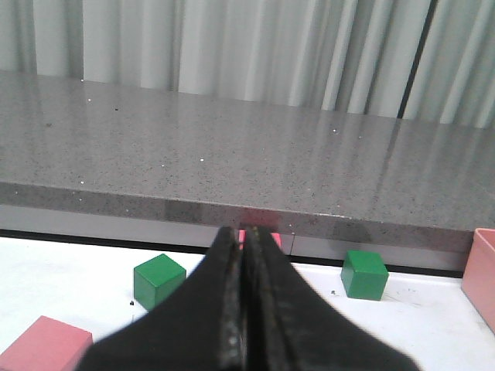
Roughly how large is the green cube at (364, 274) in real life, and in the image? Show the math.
Actual size ≈ 6.8 cm
Opposite edges: (362, 298), (367, 251)
Size in pixels = √((367 - 362)² + (298 - 251)²) = 47 px
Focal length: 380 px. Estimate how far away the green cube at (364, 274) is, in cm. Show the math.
Distance from the camera = focal length · actual size / size in pixels = 380 · 6.8 / 47 = 55.0 cm
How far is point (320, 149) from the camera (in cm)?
81.3
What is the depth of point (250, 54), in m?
1.076
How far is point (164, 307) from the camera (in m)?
0.068
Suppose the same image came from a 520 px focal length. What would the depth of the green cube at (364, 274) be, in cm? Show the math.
Distance from the camera = focal length · actual size / size in pixels = 520 · 6.8 / 47 = 75.2 cm
